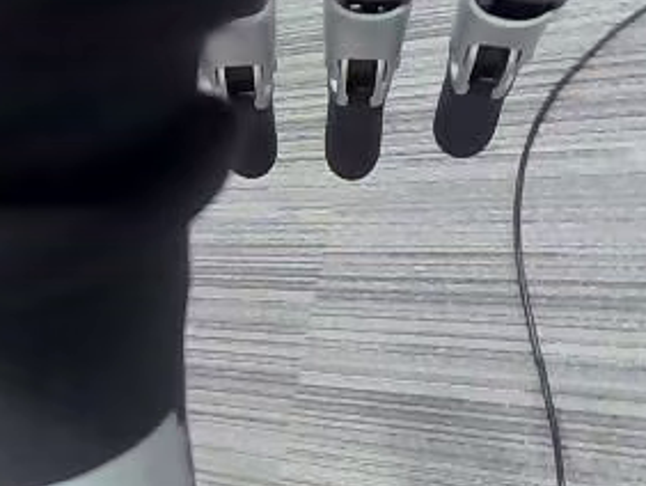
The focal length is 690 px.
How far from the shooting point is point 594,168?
674 millimetres

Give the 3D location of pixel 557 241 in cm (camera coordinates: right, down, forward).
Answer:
(21.5, 0.0, 65.5)

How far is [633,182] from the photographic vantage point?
655 mm

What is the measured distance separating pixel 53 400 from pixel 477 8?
106 mm

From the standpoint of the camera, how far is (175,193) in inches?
2.46

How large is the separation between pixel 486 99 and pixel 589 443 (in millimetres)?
449

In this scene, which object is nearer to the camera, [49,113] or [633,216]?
[49,113]

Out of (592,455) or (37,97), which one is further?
(592,455)

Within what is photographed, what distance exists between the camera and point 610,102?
0.698m

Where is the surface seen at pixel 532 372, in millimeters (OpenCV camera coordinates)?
(185, 115, 615)

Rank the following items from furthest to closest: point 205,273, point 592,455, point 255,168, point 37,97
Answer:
1. point 205,273
2. point 592,455
3. point 255,168
4. point 37,97

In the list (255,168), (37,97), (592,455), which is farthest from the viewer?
(592,455)

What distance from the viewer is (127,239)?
6.1 centimetres

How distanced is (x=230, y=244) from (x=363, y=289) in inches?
7.54

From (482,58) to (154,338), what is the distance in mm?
138

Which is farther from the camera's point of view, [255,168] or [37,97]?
[255,168]

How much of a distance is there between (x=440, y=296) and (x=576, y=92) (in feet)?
0.783

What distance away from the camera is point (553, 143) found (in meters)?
0.700

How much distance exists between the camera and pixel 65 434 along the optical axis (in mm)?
65

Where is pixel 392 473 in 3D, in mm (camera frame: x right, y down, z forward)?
(64, 211, 620)

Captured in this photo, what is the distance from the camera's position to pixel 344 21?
0.135 metres

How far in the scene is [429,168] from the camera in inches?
29.48
